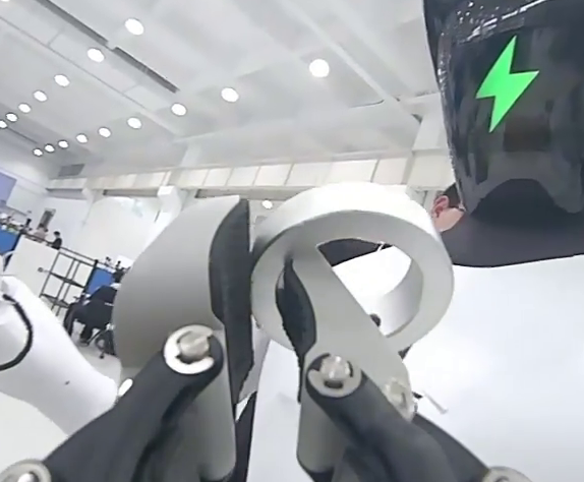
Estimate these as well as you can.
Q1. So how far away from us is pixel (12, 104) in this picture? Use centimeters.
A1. 807.0 centimeters.

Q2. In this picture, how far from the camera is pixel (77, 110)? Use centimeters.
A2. 862.9 centimeters.

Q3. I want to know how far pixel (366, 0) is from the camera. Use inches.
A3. 227.6 inches.

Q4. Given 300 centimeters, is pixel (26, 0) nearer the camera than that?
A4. Nope.

